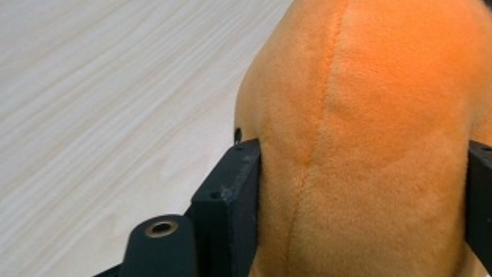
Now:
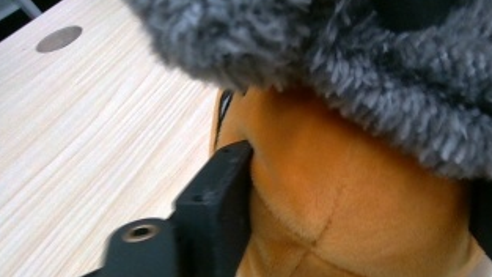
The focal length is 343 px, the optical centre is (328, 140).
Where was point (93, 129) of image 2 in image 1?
[126, 44]
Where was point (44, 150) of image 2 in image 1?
[73, 55]
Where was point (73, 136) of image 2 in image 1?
[104, 47]
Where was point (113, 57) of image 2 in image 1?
out of view
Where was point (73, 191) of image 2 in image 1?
[106, 97]
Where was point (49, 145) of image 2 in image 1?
[78, 51]
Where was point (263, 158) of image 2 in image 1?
moved
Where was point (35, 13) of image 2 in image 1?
out of view
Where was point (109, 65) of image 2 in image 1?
out of view
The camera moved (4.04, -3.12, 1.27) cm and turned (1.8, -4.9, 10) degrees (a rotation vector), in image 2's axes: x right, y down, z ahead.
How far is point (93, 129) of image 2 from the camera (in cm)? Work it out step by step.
Same point in image 1: (126, 44)
Lens distortion: small
Corrected for the turn = (126, 44) rotated by (-1.8, 4.9, -10) degrees = (153, 92)
Disparity in x = 153 - 93 = 60 px
Pixels from centre = 153 - 328 = -175 px
Depth = (focal length * move right - pixels from centre * move ahead) / disparity = (343 * 4.04 - (-175) * 1.27) / 60 = (1385.72 - (-222.25)) / 60 = 1607.97 / 60 = 26.8 cm
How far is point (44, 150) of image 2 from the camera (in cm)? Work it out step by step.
Same point in image 1: (73, 55)
Lens distortion: small
Corrected for the turn = (73, 55) rotated by (-1.8, 4.9, -10) degrees = (108, 111)
Disparity in x = 108 - 44 = 64 px
Pixels from centre = 108 - 328 = -220 px
Depth = (focal length * move right - pixels from centre * move ahead) / disparity = (343 * 4.04 - (-220) * 1.27) / 64 = (1385.72 - (-279.4)) / 64 = 1665.12 / 64 = 26.0 cm
